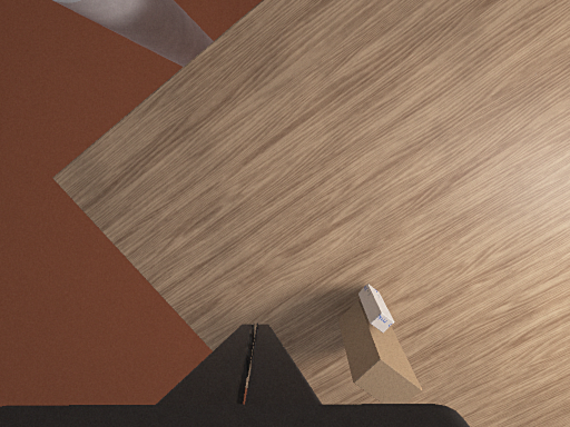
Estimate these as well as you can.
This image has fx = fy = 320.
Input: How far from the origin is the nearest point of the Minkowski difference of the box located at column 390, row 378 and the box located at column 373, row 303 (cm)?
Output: ~0.7 centimetres
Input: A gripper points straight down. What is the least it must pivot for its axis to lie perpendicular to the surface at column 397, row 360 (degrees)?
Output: ~90 deg
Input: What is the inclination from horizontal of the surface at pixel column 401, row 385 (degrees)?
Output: ~0 deg
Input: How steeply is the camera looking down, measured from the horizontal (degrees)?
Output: ~74 deg
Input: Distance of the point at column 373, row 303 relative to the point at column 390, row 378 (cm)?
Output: ~8.2 centimetres
